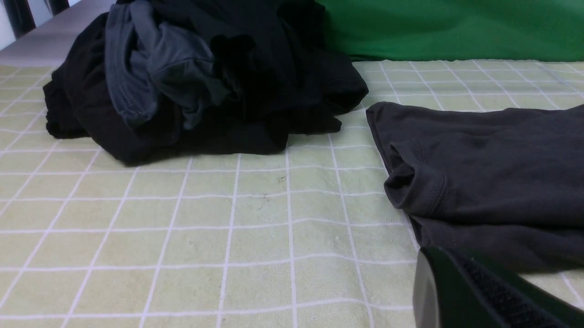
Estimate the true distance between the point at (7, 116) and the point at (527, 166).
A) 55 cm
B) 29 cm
A) 55 cm

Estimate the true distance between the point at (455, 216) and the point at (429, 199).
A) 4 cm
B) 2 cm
B) 2 cm

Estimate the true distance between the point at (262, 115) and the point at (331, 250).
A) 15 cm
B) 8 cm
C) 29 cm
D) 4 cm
A) 15 cm

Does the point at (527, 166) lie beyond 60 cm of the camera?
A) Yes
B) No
B) No

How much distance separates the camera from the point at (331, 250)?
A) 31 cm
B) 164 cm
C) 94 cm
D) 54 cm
A) 31 cm

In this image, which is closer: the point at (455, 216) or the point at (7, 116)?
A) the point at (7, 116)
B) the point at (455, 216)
B) the point at (455, 216)

